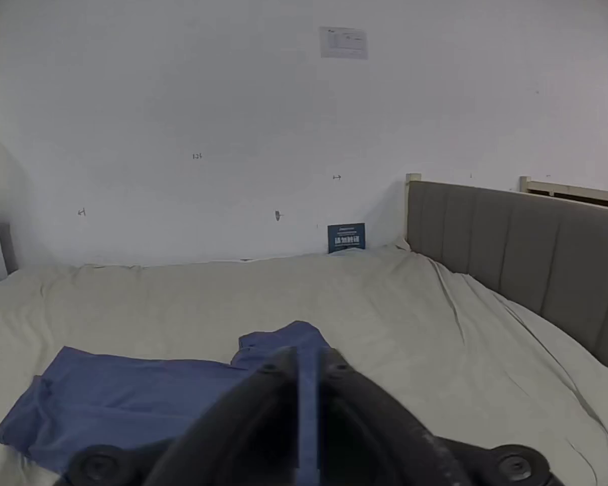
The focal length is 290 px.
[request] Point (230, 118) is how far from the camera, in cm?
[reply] Approximately 112 cm
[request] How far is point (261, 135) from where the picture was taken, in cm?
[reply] Approximately 115 cm
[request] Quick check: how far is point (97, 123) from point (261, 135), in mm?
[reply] Approximately 799 mm
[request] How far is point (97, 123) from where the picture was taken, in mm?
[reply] Approximately 1032 mm
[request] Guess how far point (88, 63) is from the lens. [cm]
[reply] Approximately 94 cm
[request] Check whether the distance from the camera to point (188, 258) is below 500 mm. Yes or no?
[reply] No
